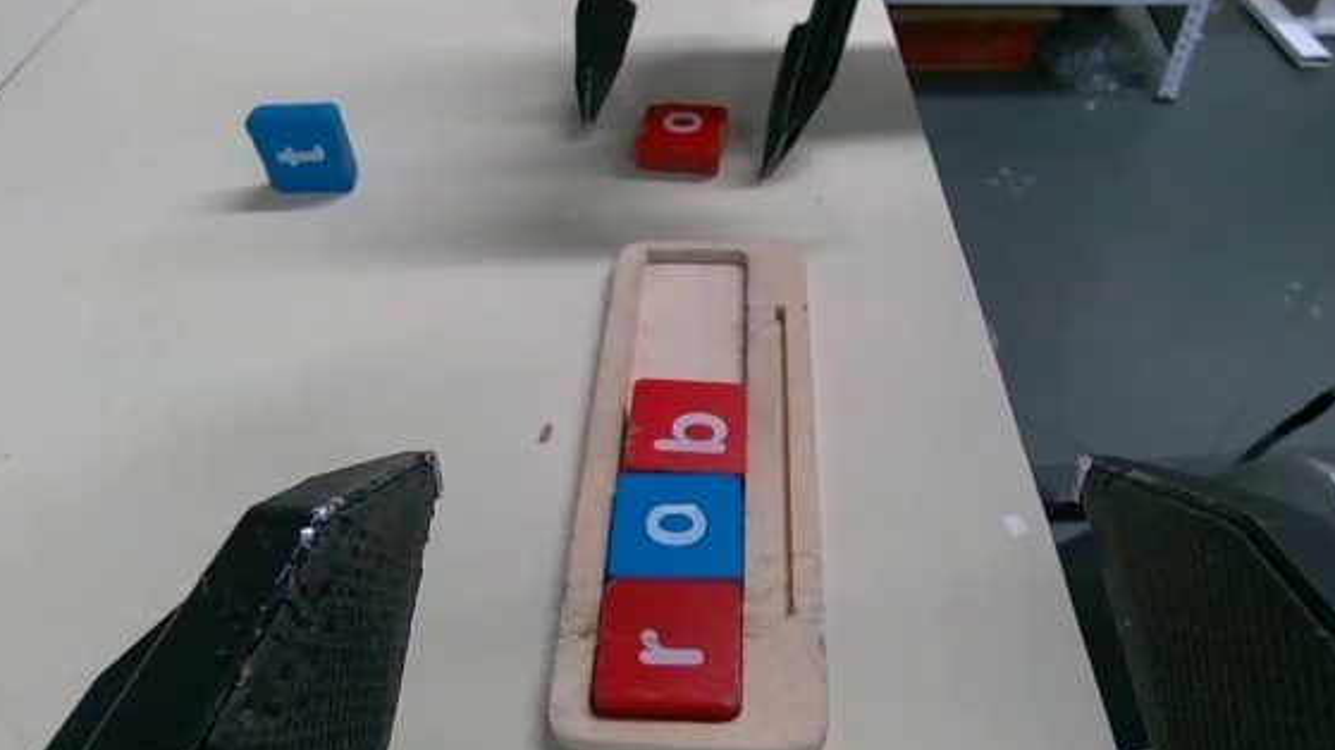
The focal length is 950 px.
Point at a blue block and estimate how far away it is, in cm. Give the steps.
Position in the image: (677, 524)
Opposite edges: (611, 524), (740, 529)
Size in pixels = sqrt((740 - 611)^2 + (529 - 524)^2) = 129 px
Actual size ≈ 3.1 cm
Depth = focal length * actual size / size in pixels = 950 * 3.1 / 129 = 22.8 cm
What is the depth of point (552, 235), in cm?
32.0
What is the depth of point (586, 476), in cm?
24.6
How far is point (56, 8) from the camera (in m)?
0.45
